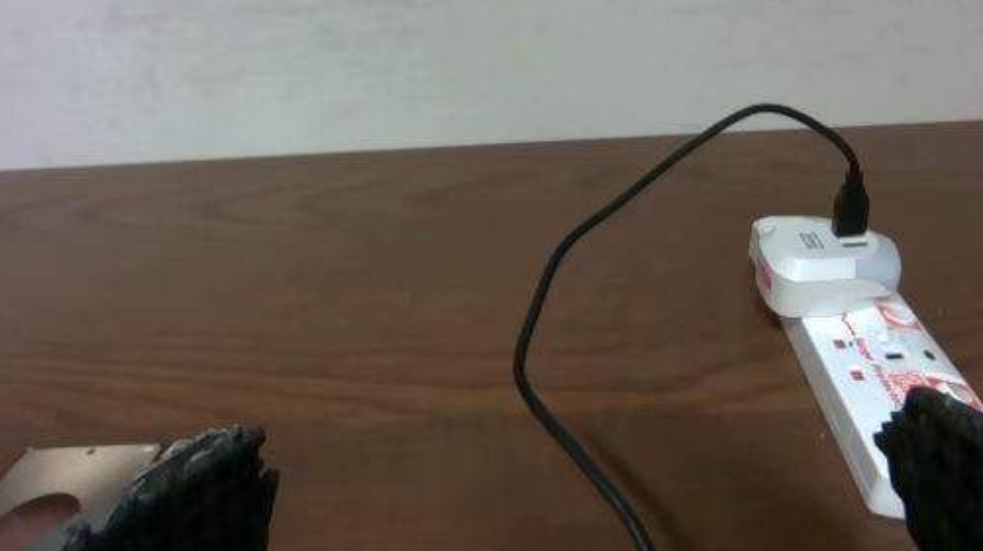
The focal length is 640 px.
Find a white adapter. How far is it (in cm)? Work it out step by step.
Position in the image: (870, 355)
Endpoints: (808, 379), (919, 324)
Size in pixels = √((919 - 808)² + (379 - 324)²) = 124 px
Physical size ≈ 6.4 cm
Depth = focal length · physical size / size in pixels = 640 · 6.4 / 124 = 33.0 cm
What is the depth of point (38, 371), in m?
0.371
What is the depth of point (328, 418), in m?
0.327
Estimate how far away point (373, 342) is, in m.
0.378
